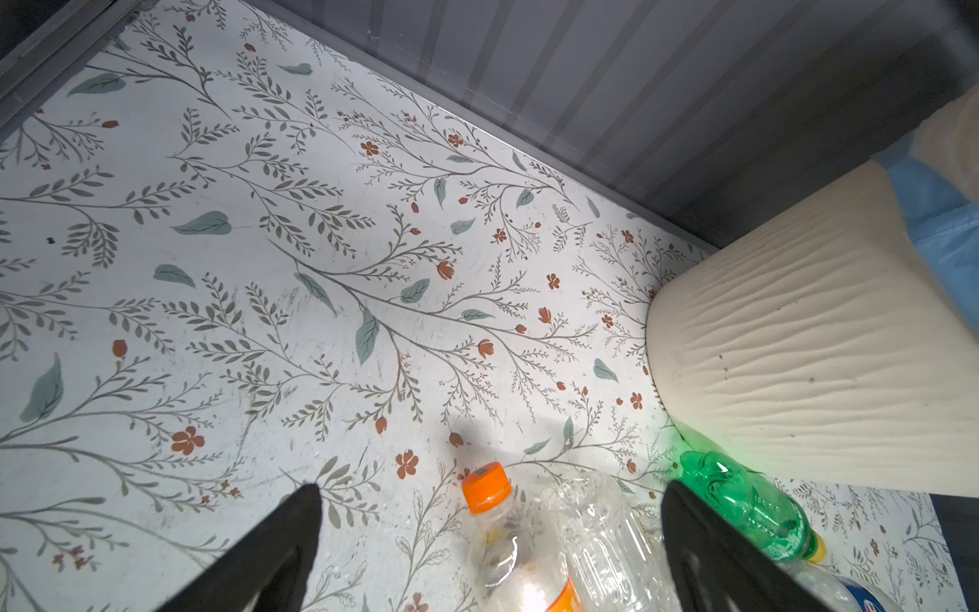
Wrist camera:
**Question:** Quick one: tapping the green bottle at [763, 513] to move it nearer the orange-cap bottle at [518, 564]. left or right side, as seen in the image?
**Answer:** right

**Question:** Going by the picture, should the green bottle at [763, 513] be shifted left or right to make it more off-centre?
**Answer:** right

